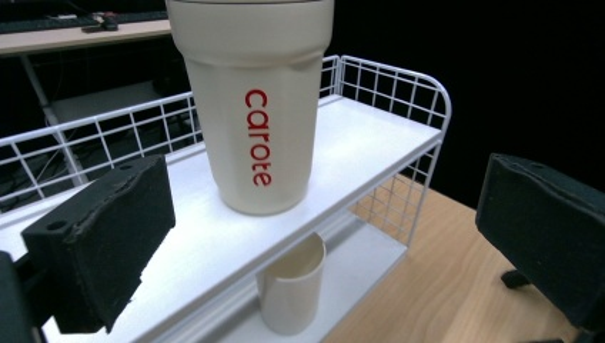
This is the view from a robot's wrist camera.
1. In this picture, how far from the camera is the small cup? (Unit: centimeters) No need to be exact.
Around 28cm.
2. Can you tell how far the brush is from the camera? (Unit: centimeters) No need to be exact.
I can't see the brush here.
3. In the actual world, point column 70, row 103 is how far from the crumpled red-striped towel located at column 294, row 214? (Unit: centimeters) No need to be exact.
I don't see a crumpled red-striped towel.
